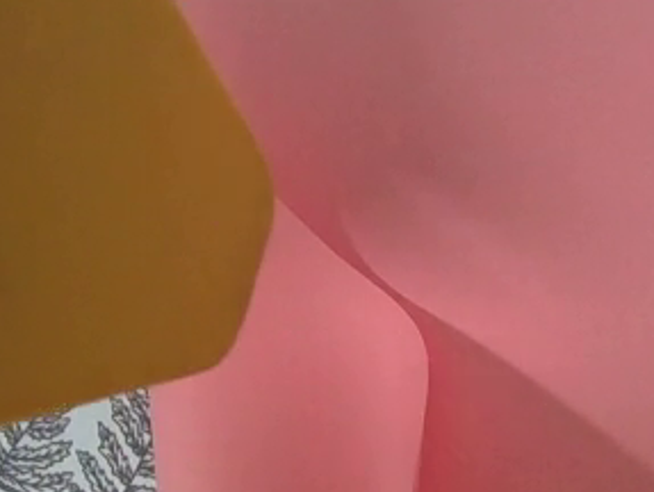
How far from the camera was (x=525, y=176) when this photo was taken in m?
0.095

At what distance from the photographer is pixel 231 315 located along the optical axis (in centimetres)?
7.3

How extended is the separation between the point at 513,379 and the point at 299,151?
3.7 cm

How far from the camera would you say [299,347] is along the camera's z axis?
0.342ft

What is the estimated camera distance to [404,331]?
9.9 cm

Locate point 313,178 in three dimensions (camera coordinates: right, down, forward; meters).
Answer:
(-0.001, -0.008, 0.107)

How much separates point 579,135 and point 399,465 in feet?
0.133

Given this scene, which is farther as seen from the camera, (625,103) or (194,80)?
(625,103)

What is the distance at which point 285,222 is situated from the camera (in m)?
0.108

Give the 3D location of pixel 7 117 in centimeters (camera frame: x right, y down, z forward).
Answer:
(-1.5, -0.6, 4.4)

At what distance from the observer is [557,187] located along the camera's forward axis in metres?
0.093

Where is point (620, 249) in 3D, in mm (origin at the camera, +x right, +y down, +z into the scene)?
(30, 0, 89)

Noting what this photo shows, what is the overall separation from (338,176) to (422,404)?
0.092 feet

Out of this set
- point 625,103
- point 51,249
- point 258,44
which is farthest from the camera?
point 258,44

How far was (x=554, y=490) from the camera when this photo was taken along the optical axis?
0.089 m

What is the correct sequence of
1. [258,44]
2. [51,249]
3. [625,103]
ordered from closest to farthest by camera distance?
1. [51,249]
2. [625,103]
3. [258,44]

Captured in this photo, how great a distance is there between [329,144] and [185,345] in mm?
45

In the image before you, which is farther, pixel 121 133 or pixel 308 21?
pixel 308 21

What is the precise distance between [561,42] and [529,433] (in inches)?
1.65

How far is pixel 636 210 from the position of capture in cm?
8.9

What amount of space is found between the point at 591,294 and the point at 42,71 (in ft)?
0.203

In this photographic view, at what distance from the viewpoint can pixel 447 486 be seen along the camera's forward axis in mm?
94

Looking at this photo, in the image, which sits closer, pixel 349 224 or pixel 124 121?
pixel 124 121
